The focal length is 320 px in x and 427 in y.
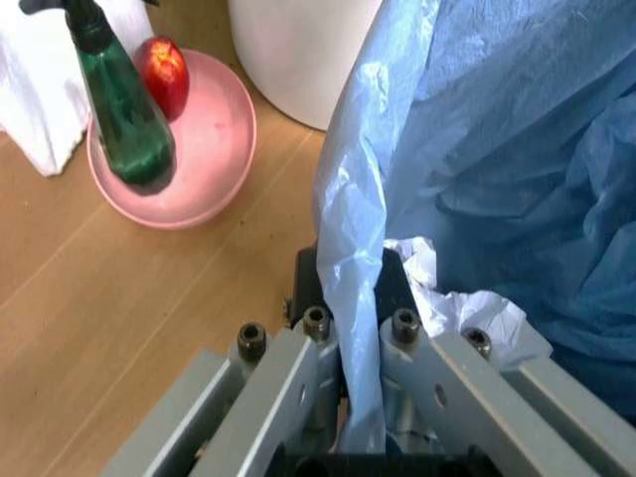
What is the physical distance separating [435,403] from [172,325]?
0.37 metres

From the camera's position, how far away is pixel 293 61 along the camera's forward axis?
0.42 meters

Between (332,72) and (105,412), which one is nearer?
(105,412)

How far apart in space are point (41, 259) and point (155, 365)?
170 mm

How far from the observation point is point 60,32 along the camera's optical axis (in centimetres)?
34.4

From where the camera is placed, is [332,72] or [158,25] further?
[158,25]

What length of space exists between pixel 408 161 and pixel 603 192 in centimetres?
10.8

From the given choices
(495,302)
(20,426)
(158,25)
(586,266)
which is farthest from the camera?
(158,25)

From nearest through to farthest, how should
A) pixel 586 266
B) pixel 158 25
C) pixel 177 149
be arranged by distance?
pixel 586 266
pixel 177 149
pixel 158 25

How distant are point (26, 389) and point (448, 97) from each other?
456 millimetres

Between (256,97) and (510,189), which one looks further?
(256,97)

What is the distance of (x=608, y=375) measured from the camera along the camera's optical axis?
0.20m

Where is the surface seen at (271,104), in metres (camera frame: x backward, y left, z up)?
(-0.499, 0.068, 0.156)

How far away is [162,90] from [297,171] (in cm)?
19.2

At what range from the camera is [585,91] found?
0.17 metres

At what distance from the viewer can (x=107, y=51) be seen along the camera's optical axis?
0.966ft

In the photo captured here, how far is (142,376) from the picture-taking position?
1.199ft

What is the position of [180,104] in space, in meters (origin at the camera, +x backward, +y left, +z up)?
(-0.438, 0.184, 0.137)

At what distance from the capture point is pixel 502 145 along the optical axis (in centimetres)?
20.3

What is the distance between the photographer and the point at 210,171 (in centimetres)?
44.4

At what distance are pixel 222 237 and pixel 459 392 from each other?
387 mm

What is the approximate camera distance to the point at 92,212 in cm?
40.8

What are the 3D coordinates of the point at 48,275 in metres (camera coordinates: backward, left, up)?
(-0.379, 0.317, -0.032)
